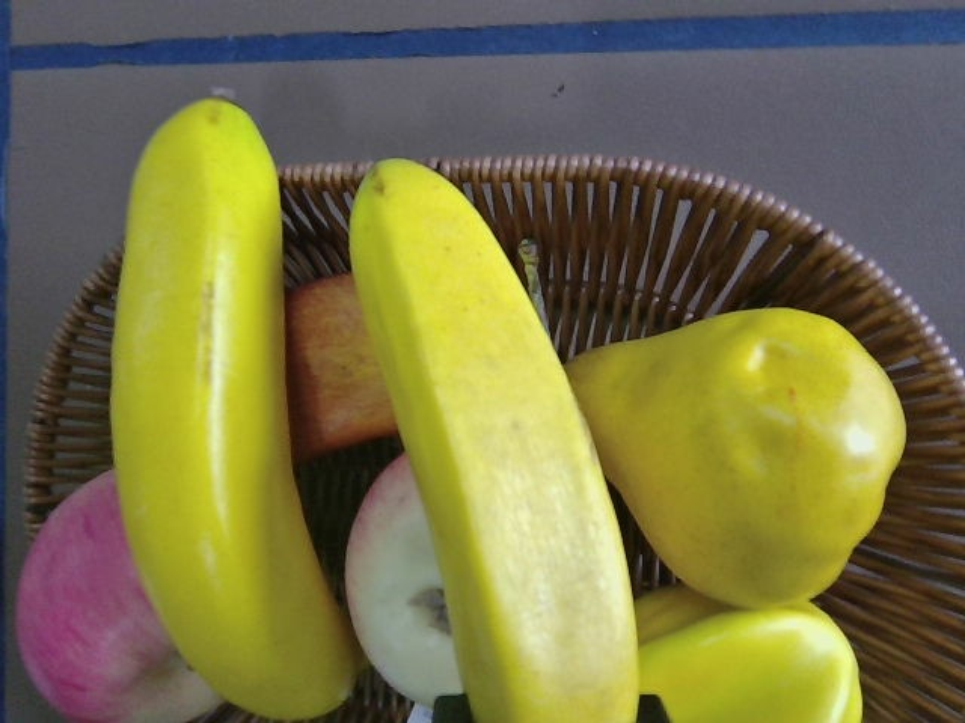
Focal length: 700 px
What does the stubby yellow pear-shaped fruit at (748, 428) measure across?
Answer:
6.8 cm.
